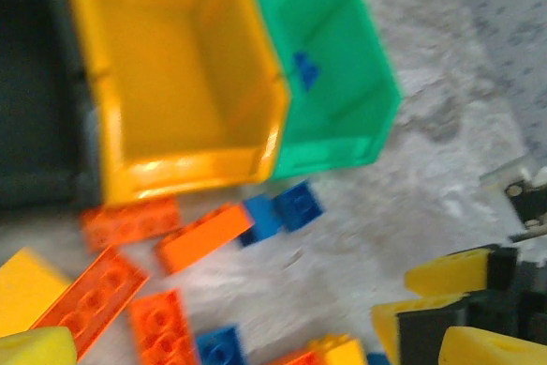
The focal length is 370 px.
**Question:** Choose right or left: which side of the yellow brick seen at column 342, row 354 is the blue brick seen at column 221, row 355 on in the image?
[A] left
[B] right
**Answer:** A

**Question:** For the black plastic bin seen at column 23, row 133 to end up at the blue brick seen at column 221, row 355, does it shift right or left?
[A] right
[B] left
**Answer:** A

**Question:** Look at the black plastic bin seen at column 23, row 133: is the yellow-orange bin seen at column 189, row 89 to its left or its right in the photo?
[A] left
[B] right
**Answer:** B

